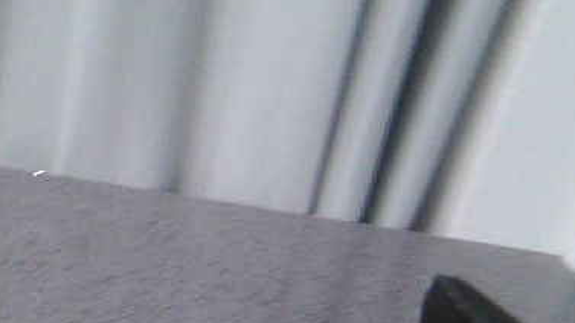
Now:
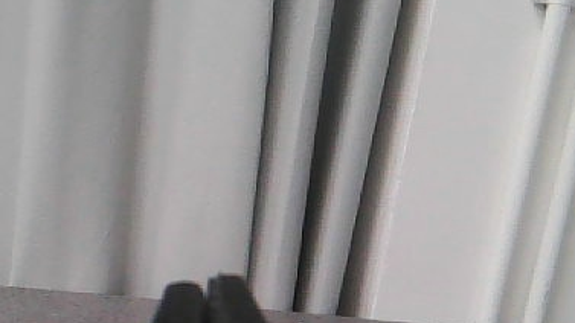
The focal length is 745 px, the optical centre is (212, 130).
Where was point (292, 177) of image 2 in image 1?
[382, 79]
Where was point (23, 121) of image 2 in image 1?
out of view
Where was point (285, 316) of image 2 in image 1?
[356, 228]
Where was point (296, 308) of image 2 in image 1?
[367, 219]
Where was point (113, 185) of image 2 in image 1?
[175, 74]
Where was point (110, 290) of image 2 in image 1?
[164, 187]
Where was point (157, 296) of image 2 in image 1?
[216, 196]
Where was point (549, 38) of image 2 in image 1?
out of view
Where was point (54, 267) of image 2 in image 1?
[104, 158]
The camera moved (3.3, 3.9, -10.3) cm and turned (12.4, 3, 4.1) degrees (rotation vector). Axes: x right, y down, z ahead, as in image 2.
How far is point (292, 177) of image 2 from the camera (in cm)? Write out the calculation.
Match in image 1: (382, 79)
Lens distortion: small
Corrected for the turn = (382, 79) rotated by (-12.4, -3, -4.1) degrees = (344, 230)
Disparity in y = 230 - 177 = 53 px
Pixels from centre = 230 - 130 = 100 px
Depth = (focal length × move down - pixels from centre × move ahead) / disparity = (745 × 3.9 - 100 × (-10.3)) / 53 = (2905.5 - (-1030)) / 53 = 3935.5 / 53 = 74.3 cm
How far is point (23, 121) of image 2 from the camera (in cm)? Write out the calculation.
Match in image 1: out of view, so can't triangulate
Depth by eye ≈ 70.3 cm
